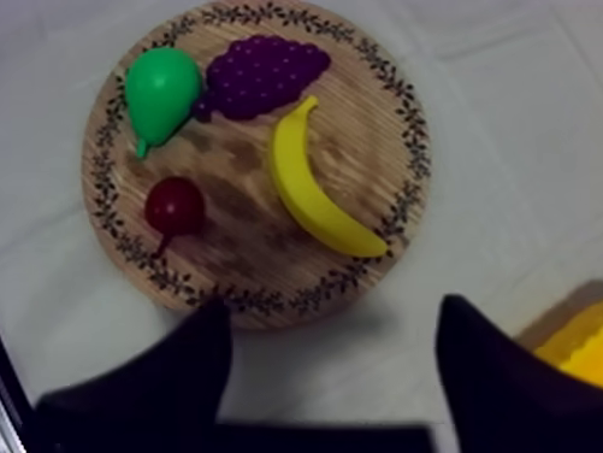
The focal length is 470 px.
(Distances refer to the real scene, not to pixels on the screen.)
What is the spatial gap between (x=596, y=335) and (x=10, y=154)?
51.8 cm

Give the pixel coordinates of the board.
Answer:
(283, 295)

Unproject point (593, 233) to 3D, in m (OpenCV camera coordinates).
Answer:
(0.303, 0.007, 0.419)

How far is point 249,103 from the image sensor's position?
36.8 centimetres

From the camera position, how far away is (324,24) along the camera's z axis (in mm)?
412

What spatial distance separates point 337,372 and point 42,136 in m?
0.335

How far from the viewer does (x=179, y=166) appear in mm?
387

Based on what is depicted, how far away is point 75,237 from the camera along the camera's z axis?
0.367m

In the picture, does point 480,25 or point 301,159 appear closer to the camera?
point 301,159

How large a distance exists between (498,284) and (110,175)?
0.357 m

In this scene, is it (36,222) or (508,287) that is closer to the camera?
(36,222)

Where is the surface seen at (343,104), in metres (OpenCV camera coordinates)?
(0.037, -0.109, 0.408)

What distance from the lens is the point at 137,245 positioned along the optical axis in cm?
36.4

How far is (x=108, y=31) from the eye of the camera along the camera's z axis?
15.66 inches

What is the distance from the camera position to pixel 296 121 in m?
0.376

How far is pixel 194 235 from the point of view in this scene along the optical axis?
14.83 inches

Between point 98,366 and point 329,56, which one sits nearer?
point 98,366

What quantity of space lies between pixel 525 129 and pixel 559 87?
8.0 centimetres
